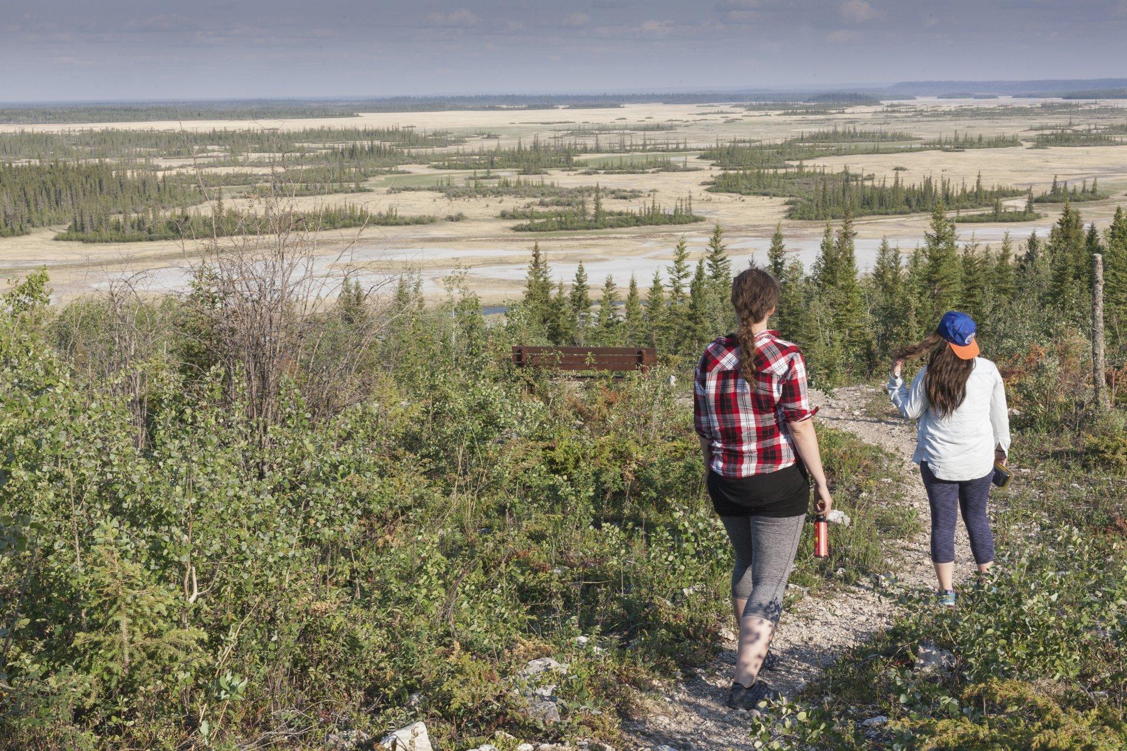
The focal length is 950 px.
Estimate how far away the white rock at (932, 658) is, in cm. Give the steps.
Opposite edges: (915, 661), (955, 661)
True size ≈ 20.6 cm
Apparent size = 955 − 915 = 40 px
Depth = focal length × true size / apparent size = 950 × 20.6 / 40 = 489.2 cm
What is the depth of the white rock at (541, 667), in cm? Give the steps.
Opposite edges: (520, 671), (567, 666)
True size ≈ 24.7 cm
Apparent size = √((567 − 520)² + (671 − 666)²) = 47 px
Depth = focal length × true size / apparent size = 950 × 24.7 / 47 = 499.3 cm
